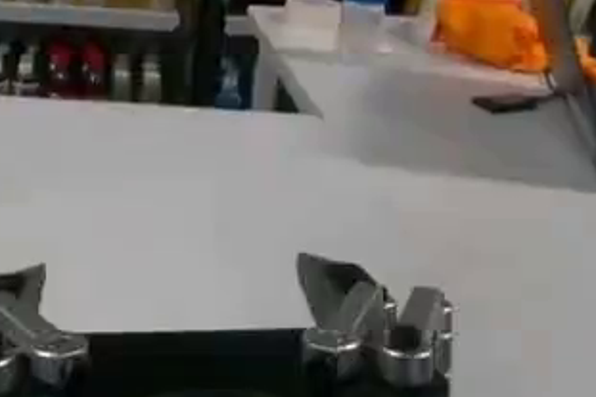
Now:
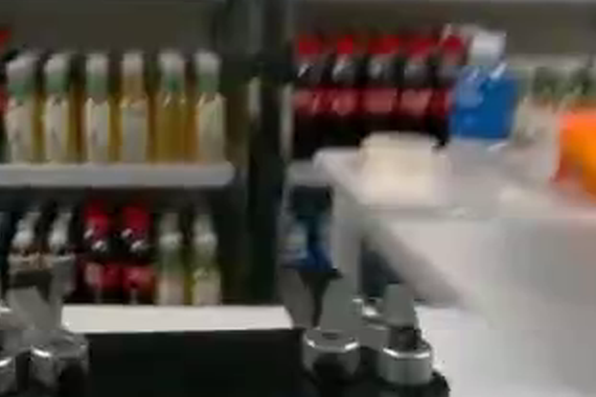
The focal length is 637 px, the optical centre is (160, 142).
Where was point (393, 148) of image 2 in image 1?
[309, 7]
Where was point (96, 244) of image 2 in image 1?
[59, 75]
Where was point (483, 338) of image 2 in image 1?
[318, 133]
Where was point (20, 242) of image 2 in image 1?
out of view
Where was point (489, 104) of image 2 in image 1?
out of view
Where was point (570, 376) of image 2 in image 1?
[361, 155]
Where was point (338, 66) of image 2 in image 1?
out of view
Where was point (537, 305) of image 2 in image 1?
[364, 118]
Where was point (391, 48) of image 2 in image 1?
out of view
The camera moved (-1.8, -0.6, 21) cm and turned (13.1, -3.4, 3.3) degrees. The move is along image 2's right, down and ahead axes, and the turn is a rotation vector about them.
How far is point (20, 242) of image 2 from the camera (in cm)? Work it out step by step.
Match in image 1: out of view, so can't triangulate
Depth by eye: about 122.9 cm
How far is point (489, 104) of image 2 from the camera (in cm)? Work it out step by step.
Match in image 1: out of view, so can't triangulate
Depth by eye: about 70.0 cm
